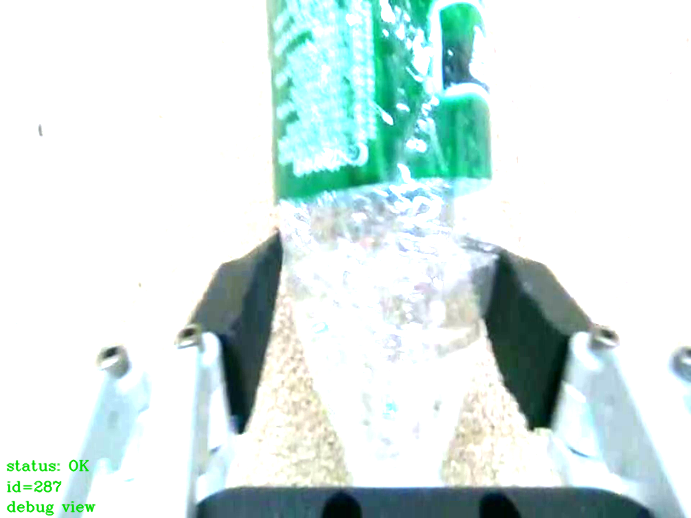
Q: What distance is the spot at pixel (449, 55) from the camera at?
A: About 10.8cm
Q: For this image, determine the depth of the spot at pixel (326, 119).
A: About 10.8cm
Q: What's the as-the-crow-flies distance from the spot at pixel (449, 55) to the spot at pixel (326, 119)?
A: About 4.1cm
